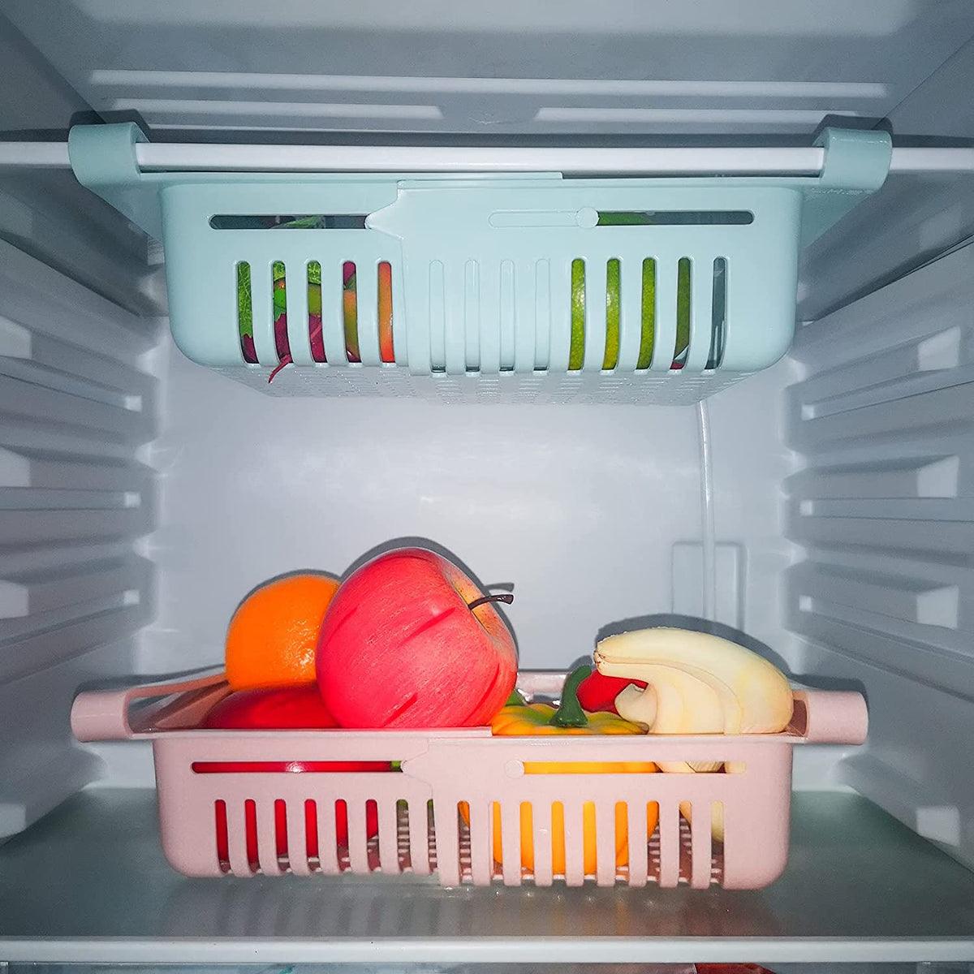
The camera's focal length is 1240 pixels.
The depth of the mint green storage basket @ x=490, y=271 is 43.6cm.
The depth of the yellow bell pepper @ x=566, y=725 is 46.8cm.
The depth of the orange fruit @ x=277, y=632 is 51.9cm.
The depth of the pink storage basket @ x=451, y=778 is 43.9cm.
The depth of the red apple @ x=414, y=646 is 44.0cm.
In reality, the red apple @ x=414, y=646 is 7.1cm wide.
